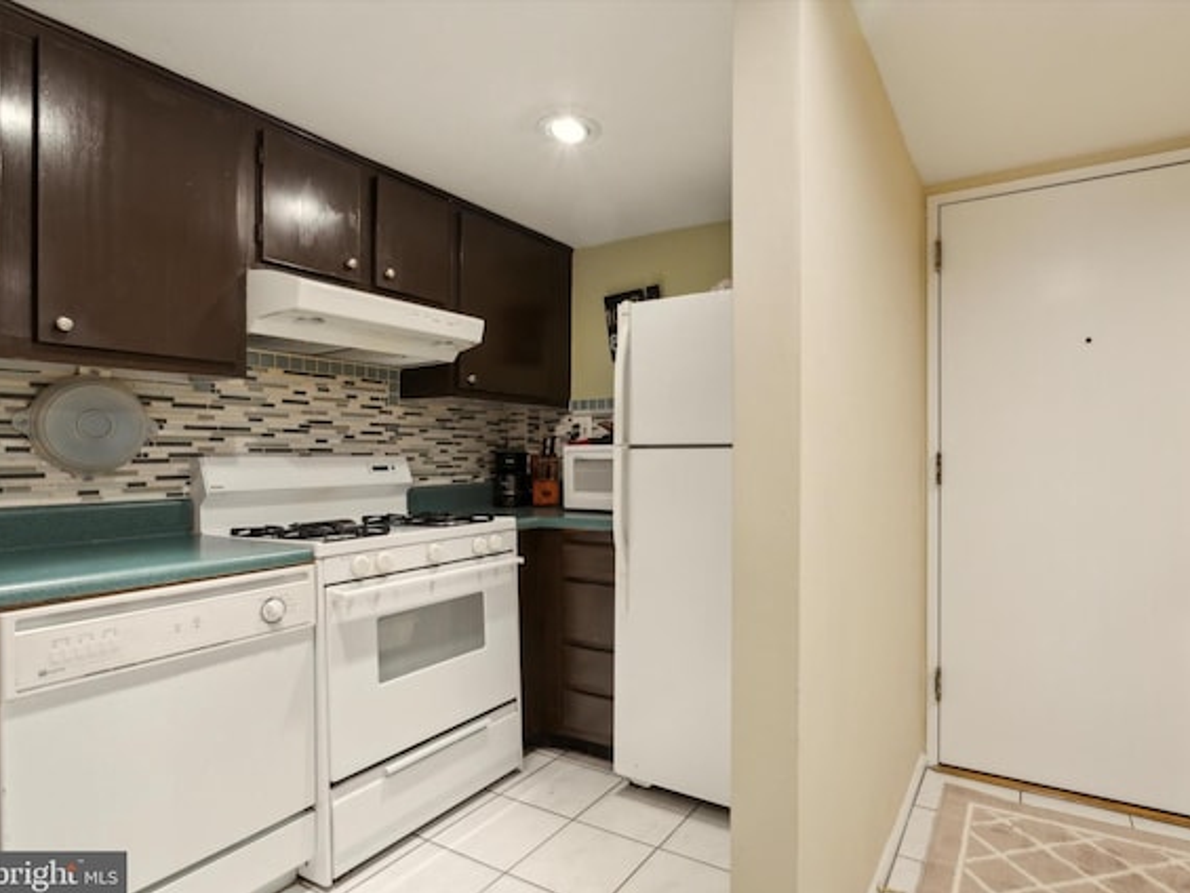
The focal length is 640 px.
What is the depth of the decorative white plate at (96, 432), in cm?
182.9
